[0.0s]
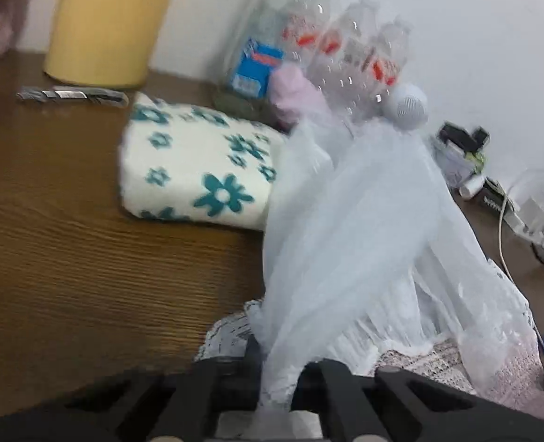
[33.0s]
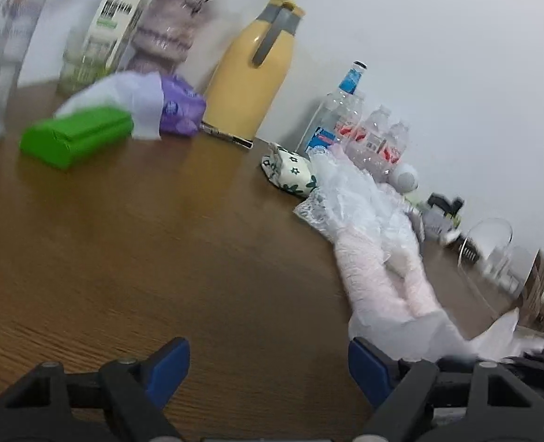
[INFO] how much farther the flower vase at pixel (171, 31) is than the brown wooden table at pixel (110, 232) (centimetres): 39
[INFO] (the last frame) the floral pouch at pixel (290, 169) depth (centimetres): 51
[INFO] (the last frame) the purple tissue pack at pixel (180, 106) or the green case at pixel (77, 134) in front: green case
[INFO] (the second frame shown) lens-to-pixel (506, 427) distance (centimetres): 5
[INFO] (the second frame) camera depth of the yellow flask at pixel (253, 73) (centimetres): 65
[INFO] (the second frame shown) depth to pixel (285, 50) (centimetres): 66
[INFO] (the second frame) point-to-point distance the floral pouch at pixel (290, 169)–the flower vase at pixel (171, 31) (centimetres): 41
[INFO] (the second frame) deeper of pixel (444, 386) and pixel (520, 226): pixel (520, 226)
